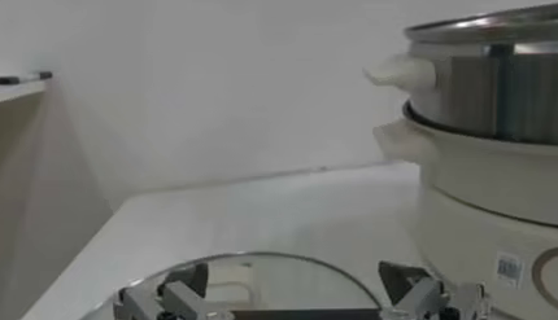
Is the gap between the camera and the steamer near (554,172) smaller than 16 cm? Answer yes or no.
no
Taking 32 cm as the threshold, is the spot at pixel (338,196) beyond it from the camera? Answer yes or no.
yes
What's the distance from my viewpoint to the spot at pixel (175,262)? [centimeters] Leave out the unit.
48.5
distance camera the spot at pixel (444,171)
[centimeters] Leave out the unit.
33.4
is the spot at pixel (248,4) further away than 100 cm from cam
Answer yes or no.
no
